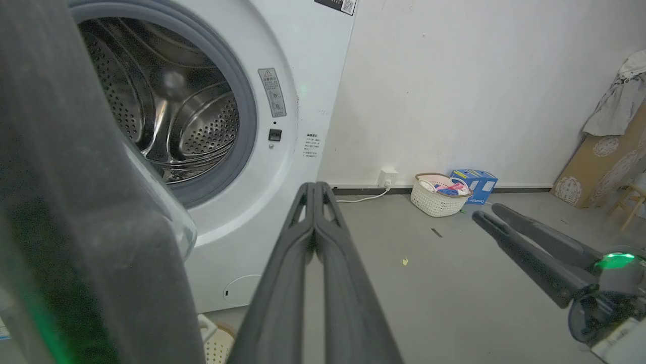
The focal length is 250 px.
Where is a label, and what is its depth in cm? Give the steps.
Pixel: (268, 72)
Opposite edges: (265, 68), (281, 116)
Apparent span = √((281 - 265)² + (116 - 68)²) = 51 px
True span ≈ 8.0 cm
Distance from the camera = focal length × true span / apparent span = 250 × 8.0 / 51 = 39.2 cm
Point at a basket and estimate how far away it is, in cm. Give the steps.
Pixel: (440, 205)
Opposite edges: (412, 189), (465, 202)
Apparent span = √((465 - 412)² + (202 - 189)²) = 55 px
True span ≈ 28.1 cm
Distance from the camera = focal length × true span / apparent span = 250 × 28.1 / 55 = 127.7 cm
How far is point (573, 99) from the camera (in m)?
1.541
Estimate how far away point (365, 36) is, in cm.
92.3
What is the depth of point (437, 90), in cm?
114.8
